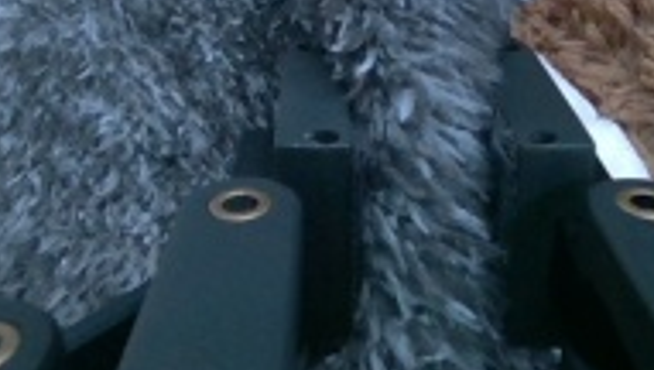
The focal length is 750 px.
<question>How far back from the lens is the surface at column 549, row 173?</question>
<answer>Roughly 82 mm from the viewpoint.</answer>
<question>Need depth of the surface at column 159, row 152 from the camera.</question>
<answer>Looks like 117 mm.</answer>
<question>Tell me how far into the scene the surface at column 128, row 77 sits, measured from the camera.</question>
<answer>Depth: 120 mm.</answer>
